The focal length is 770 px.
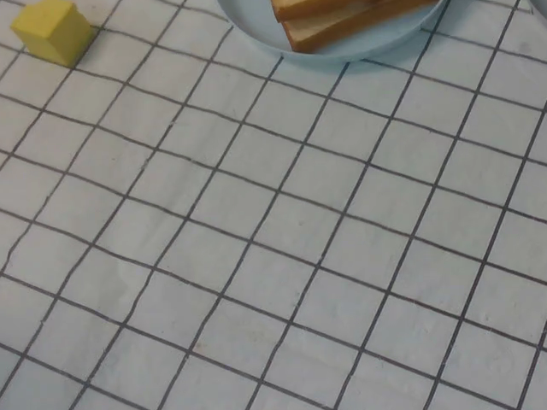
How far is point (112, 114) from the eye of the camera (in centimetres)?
58.1

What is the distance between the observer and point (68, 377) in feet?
1.615

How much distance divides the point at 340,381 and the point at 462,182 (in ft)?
0.493

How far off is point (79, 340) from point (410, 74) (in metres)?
0.281

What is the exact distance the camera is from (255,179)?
20.85 inches

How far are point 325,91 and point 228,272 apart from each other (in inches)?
5.82

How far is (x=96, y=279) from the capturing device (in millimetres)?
520

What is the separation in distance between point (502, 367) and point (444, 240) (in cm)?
8.8

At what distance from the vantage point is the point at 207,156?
21.51 inches

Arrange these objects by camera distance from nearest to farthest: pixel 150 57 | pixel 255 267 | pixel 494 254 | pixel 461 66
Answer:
pixel 494 254
pixel 255 267
pixel 461 66
pixel 150 57

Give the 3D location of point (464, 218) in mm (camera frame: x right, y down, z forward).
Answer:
(121, 8, 481)

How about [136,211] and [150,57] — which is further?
[150,57]

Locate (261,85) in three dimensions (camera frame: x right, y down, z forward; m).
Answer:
(-0.009, -0.086, 0.565)

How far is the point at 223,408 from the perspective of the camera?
1.513 feet

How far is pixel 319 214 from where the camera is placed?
506mm

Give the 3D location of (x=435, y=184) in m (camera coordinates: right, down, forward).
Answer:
(0.105, -0.013, 0.496)

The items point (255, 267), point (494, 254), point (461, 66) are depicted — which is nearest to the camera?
point (494, 254)

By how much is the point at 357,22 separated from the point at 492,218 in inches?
7.04

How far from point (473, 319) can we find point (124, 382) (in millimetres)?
212

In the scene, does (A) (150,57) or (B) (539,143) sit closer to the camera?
(B) (539,143)

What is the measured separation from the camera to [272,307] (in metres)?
0.484

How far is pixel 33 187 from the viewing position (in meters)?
0.566

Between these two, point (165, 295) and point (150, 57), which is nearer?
point (165, 295)
